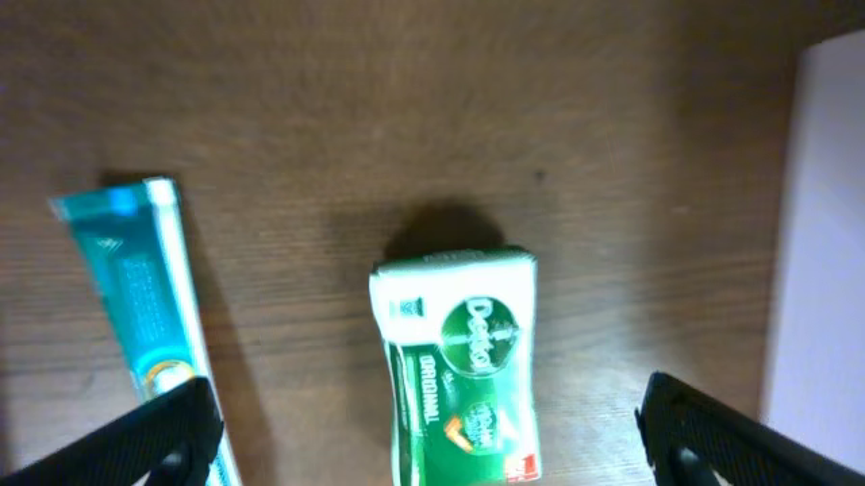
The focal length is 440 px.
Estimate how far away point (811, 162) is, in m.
0.171
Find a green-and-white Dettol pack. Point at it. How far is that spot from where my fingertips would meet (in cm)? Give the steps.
Where the fingertips would meet: at (429, 399), depth ≈ 9.5 cm
Green-and-white Dettol pack: at (454, 296), depth ≈ 14.2 cm
Ahead = object depth - fingertip depth = 14.2 - 9.5 = 4.7 cm
Right of the fingertips ≈ 0.8 cm
Down from the fingertips ≈ -1.7 cm
Straight-line distance = sqrt(ahead^2 + right^2 + down^2) = sqrt(4.7^2 + 0.8^2 + (-1.7)^2) = 5.1 cm
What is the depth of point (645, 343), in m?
0.186
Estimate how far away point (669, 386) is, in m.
0.085
